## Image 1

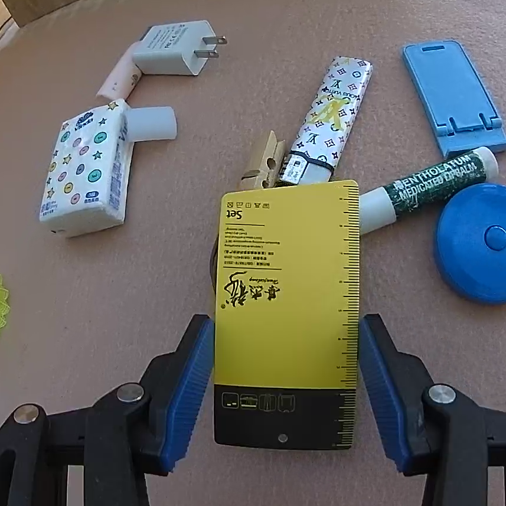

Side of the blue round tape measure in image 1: right.
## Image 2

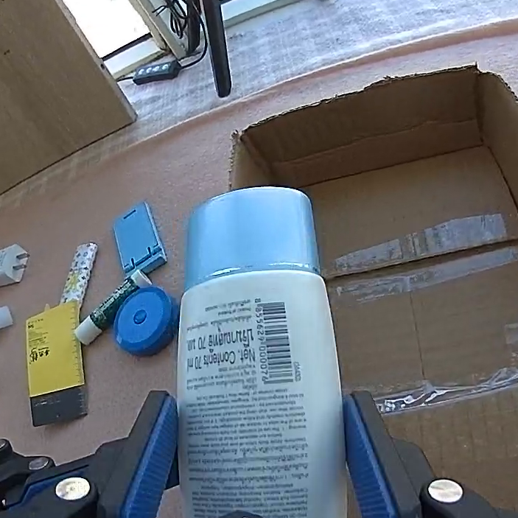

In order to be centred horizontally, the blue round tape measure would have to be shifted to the right.
